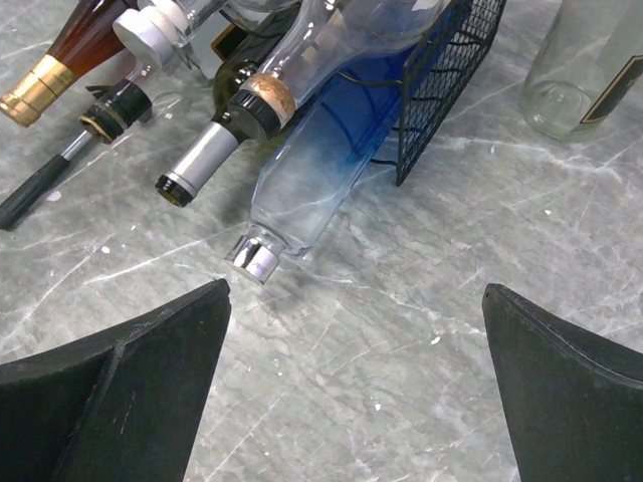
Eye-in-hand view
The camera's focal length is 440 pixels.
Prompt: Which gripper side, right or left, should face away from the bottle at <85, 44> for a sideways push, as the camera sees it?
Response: right

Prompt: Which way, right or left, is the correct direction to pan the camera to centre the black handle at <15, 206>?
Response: left

